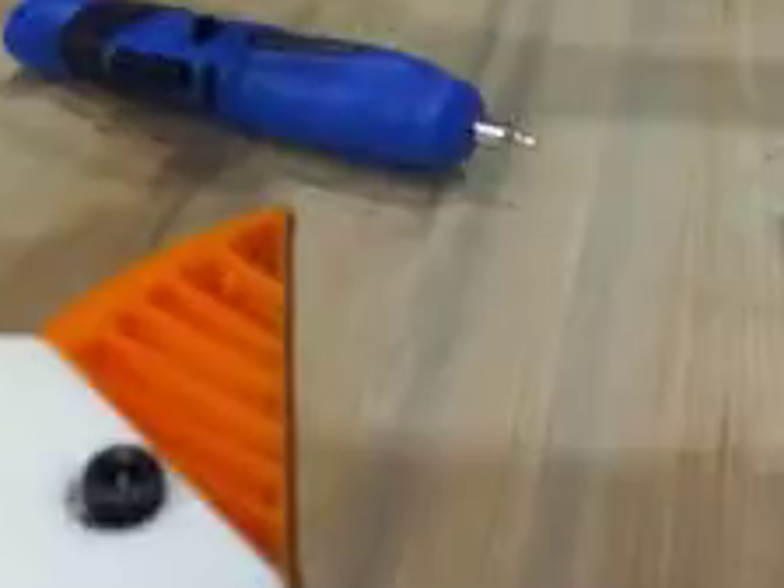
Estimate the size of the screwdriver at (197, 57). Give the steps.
True span ≈ 22.4 cm
Opposite edges: (14, 9), (528, 146)
Span in pixels = sqrt((528 - 14)^2 + (146 - 9)^2) = 532 px
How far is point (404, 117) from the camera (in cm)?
47.9
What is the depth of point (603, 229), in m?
0.481
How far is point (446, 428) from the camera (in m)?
0.391
